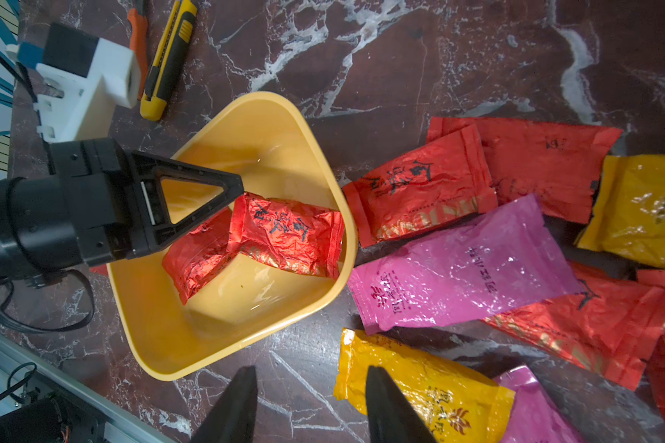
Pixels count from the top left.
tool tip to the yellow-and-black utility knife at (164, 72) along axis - 29 cm
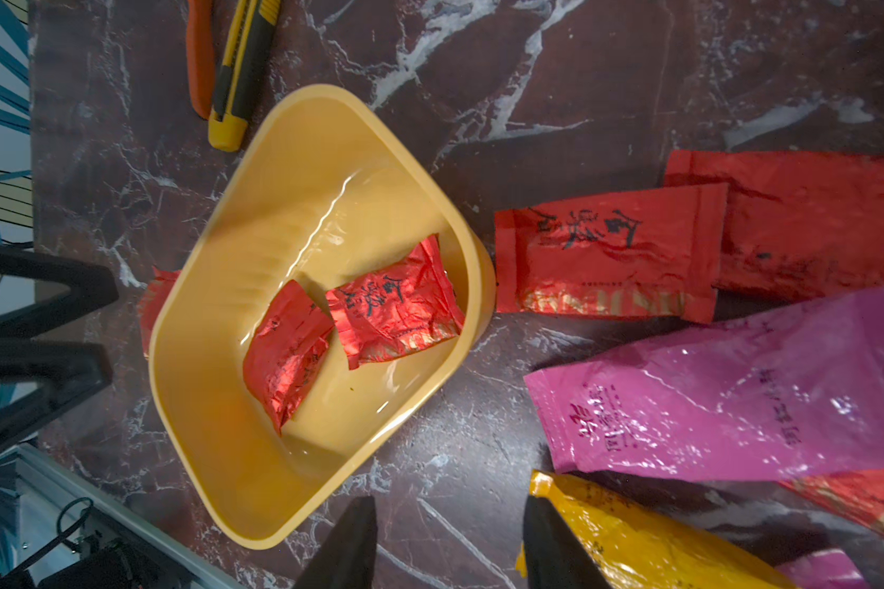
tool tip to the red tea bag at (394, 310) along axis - 12 cm
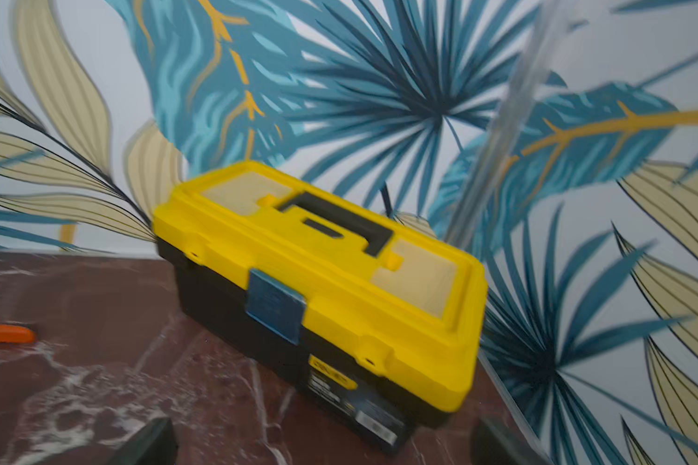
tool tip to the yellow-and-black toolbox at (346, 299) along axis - 16 cm
